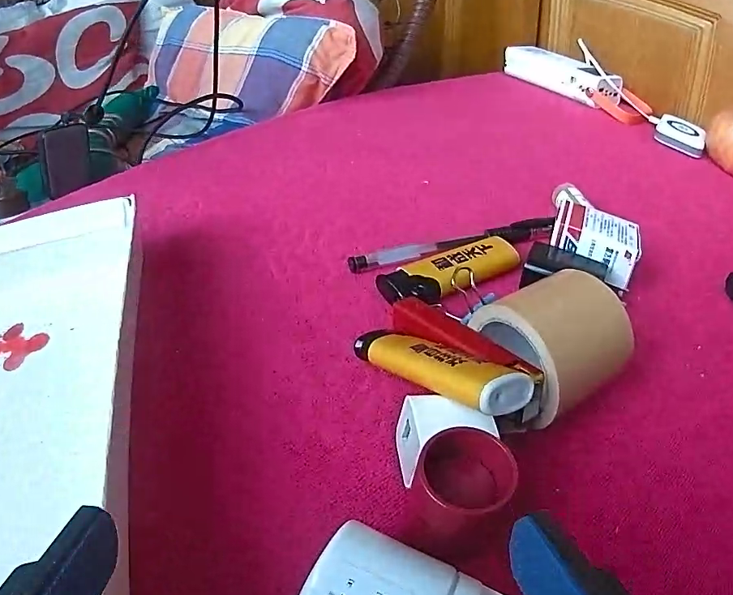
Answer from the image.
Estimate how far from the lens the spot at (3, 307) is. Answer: approx. 23 centimeters
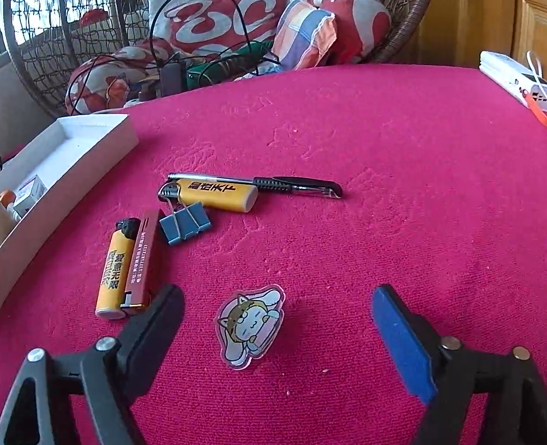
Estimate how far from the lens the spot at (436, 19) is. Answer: approx. 44 centimeters
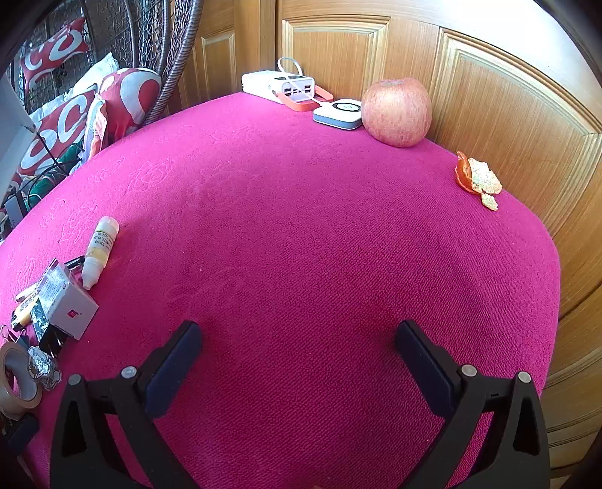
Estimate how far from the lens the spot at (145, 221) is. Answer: approx. 16 centimeters
